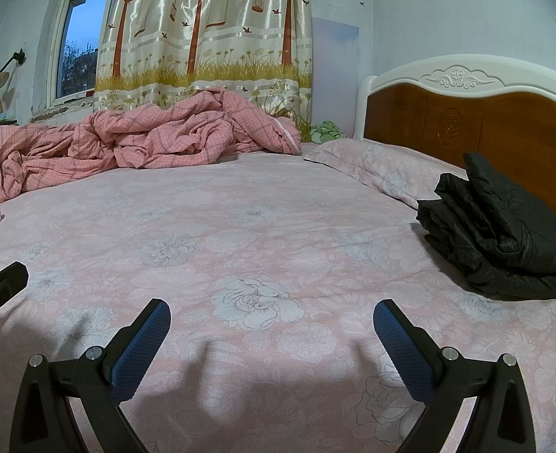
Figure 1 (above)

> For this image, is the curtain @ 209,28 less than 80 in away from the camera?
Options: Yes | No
Yes
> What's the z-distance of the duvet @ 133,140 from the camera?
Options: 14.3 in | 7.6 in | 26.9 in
26.9 in
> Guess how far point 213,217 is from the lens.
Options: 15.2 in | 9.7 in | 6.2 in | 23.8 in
15.2 in
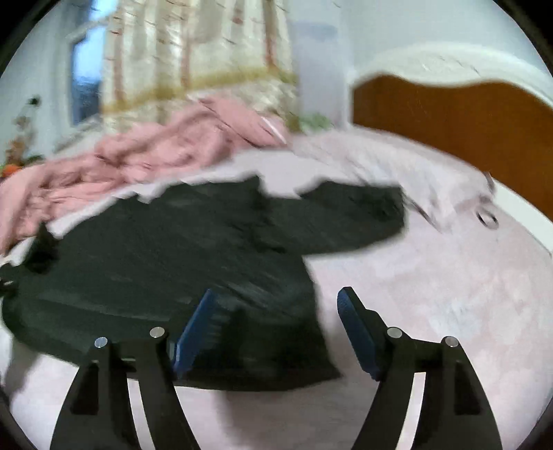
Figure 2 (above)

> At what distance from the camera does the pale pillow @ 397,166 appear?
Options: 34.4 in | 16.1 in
16.1 in
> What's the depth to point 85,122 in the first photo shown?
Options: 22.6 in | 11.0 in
22.6 in
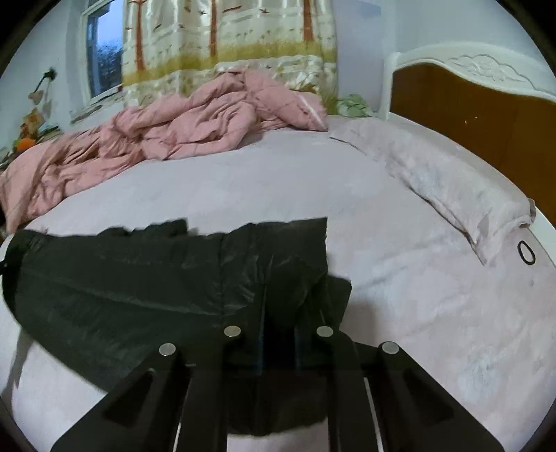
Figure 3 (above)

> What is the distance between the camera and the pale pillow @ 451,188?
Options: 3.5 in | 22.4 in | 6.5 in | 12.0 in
12.0 in
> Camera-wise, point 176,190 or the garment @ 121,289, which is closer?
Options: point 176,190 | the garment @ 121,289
the garment @ 121,289
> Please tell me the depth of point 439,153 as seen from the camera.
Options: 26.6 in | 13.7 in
13.7 in
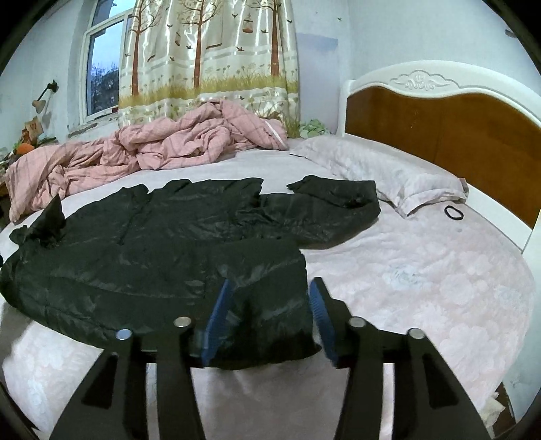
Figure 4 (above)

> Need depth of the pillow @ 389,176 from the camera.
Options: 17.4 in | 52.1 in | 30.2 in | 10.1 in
17.4 in
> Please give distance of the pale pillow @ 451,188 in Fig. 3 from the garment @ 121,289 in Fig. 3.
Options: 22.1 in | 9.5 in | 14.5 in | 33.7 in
22.1 in
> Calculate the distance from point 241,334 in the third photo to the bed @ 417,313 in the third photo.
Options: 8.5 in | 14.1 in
8.5 in
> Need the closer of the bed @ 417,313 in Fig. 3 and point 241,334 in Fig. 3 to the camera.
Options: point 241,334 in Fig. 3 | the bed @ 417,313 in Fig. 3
point 241,334 in Fig. 3
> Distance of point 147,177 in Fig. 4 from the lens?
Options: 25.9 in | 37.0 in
25.9 in
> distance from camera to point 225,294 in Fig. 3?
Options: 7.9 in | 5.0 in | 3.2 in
7.9 in
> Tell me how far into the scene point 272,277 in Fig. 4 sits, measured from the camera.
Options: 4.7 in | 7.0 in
7.0 in
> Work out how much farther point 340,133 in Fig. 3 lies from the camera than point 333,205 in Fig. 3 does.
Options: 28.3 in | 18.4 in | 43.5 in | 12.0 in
12.0 in
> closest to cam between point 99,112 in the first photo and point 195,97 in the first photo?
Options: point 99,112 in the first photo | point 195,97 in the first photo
point 99,112 in the first photo
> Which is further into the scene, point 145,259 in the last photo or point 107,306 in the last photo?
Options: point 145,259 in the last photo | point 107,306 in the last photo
point 145,259 in the last photo
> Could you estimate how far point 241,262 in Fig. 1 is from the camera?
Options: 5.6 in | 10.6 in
10.6 in
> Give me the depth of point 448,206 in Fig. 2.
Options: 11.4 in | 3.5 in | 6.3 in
11.4 in
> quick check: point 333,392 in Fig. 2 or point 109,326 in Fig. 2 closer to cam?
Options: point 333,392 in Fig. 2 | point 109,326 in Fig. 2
point 333,392 in Fig. 2
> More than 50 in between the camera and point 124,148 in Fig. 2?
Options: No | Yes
No
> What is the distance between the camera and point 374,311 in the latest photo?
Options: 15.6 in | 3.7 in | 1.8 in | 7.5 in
7.5 in
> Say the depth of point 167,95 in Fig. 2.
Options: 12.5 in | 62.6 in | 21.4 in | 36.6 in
36.6 in
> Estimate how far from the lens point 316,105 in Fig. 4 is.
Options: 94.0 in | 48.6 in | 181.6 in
48.6 in
